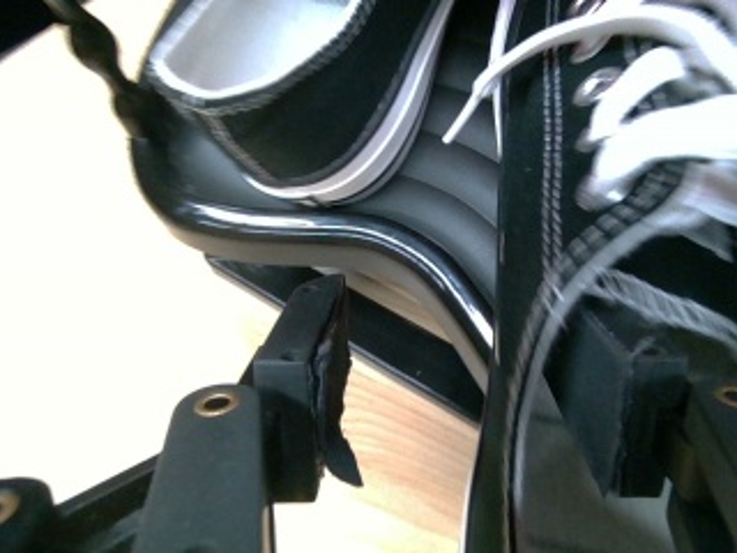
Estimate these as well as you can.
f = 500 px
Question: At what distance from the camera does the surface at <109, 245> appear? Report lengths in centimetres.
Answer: About 32.5 cm.

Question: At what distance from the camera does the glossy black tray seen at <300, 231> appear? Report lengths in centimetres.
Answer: About 18.4 cm.

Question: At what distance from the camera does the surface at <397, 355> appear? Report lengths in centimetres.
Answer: About 26.3 cm.

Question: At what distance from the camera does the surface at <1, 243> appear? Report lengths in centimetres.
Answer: About 33.2 cm.

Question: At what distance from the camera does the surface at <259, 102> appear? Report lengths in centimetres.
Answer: About 13.3 cm.

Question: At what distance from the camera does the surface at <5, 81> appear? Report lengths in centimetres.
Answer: About 40.5 cm.

